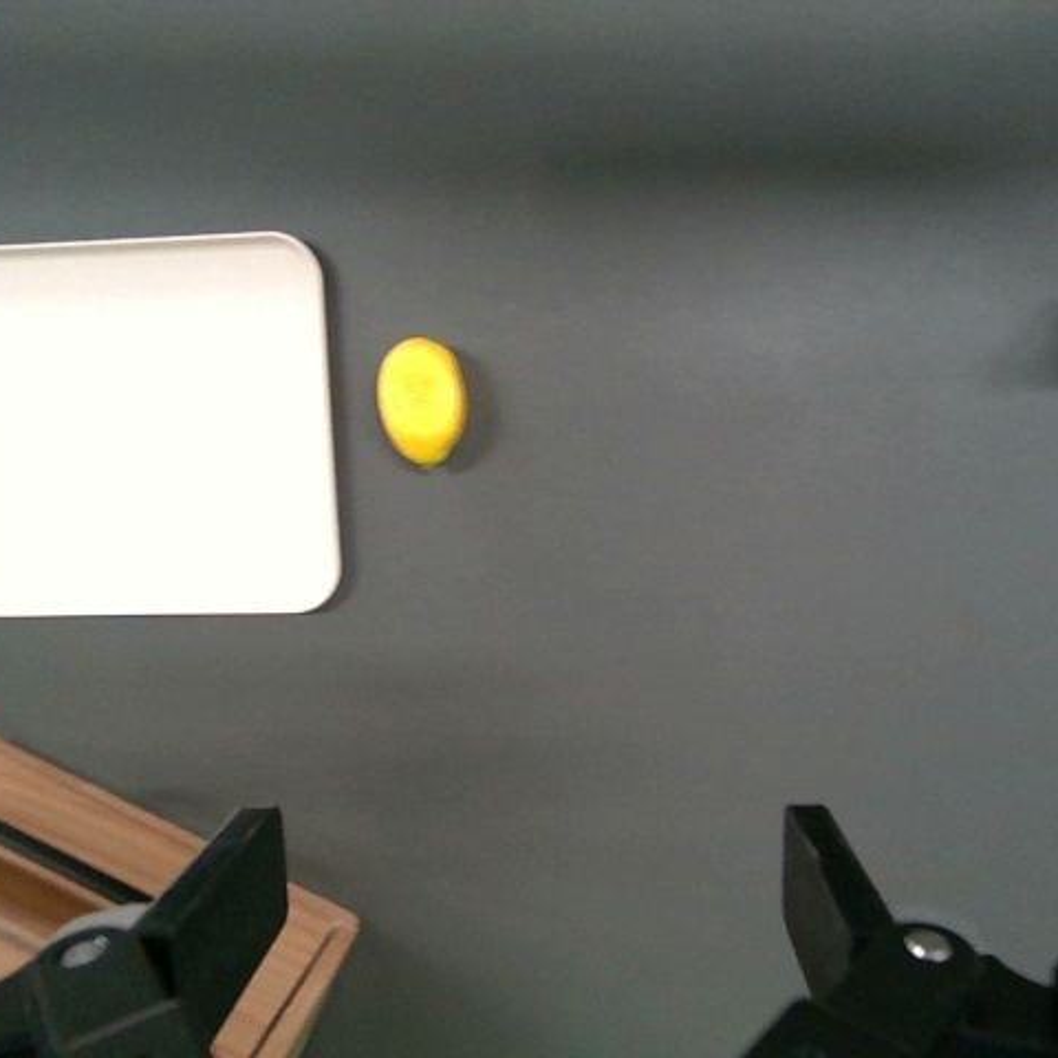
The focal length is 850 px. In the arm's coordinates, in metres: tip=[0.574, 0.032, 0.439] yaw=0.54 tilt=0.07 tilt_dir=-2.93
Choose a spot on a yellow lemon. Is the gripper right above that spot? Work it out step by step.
Yellow lemon: at (419, 375)
Where the gripper would land: (610, 536)
Error right in the picture ~ -0.123 m
Error up in the picture ~ 0.113 m
Picture right, in the arm's axes = (cos(yaw), sin(yaw)) = (cos(0.54), sin(0.54)) = (0.858, 0.514)
Picture up, in the arm's axes = (-sin(yaw), cos(yaw)) = (-0.514, 0.858)
Move = error right * picture right + error up * picture up = -0.123 * (0.858, 0.514) + 0.113 * (-0.514, 0.858) = (-0.164, 0.034) m
Goal = tip + move = (0.574, 0.032) + (-0.164, 0.034) = (0.410, 0.066) m
Length of the move = sqrt((-0.164)**2 + 0.034**2) = 0.167 m
Lined up (within 0.02 m)? 0.167 >= 0.02, so no
